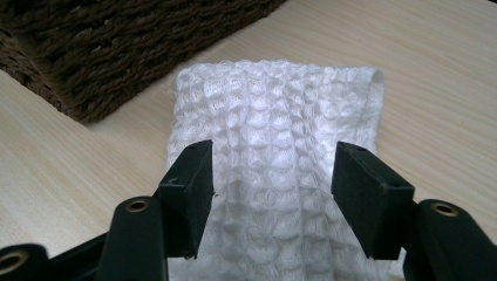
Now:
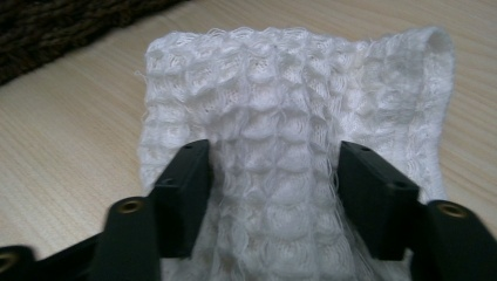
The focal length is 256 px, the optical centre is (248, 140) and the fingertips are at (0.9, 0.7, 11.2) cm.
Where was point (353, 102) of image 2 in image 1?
[323, 108]
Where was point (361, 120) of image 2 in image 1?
[327, 121]
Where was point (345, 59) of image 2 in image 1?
[316, 78]
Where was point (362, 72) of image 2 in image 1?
[329, 88]
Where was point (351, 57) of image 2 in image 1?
[320, 77]
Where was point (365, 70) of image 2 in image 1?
[331, 87]
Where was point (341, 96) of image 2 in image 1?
[314, 103]
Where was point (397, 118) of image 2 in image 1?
[351, 123]
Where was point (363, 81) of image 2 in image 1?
[330, 94]
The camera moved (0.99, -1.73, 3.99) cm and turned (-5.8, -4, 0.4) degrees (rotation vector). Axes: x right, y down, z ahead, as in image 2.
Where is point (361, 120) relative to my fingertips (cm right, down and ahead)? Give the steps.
Same point in image 1: (327, 121)
Lens distortion: small
Corrected for the turn = (327, 121) rotated by (5.8, 4, -0.4) degrees = (348, 93)
Shift in y = 93 - 120 = -27 px
Pixels from centre = 93 - 140 = -47 px
Depth = (focal length × move down - pixels from centre × move ahead) / shift = (256 × (-1.73) - (-47) × 3.99) / (-27) = (-442.88 - (-187.53)) / (-27) = -255.35 / (-27) = 9.5 cm
Right of the camera = (x - centre x) × depth / focal length = (361 - 248) × 9.5 / 256 = 4.2 cm
Down from the camera = (y - centre y) × depth / focal length = (120 - 140) × 9.5 / 256 = -0.7 cm
From the fingertips = (right, down, depth) - fingertips = (4.2, -0.7, 9.5) - (0.9, 0.7, 11.2) = (3.3, -1.4, -1.7) cm
Between the fingers? no
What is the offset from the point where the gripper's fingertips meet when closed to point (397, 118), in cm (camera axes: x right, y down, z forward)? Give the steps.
Same point in image 1: (351, 123)
Lens distortion: small
Corrected for the turn = (351, 123) rotated by (5.8, 4, -0.4) degrees = (374, 95)
Shift in x = 374 - 397 = -23 px
Pixels from centre = 374 - 248 = 126 px
Depth = (focal length × move right - pixels from centre × move ahead) / shift = (256 × 0.99 - 126 × 3.99) / (-23) = (253.44 - 502.74) / (-23) = -249.3 / (-23) = 10.8 cm
Right of the camera = (x - centre x) × depth / focal length = (397 - 248) × 10.8 / 256 = 6.3 cm
Down from the camera = (y - centre y) × depth / focal length = (118 - 140) × 10.8 / 256 = -0.9 cm
From the fingertips = (right, down, depth) - fingertips = (6.3, -0.9, 10.8) - (0.9, 0.7, 11.2) = (5.4, -1.6, -0.4) cm
Between the fingers? no
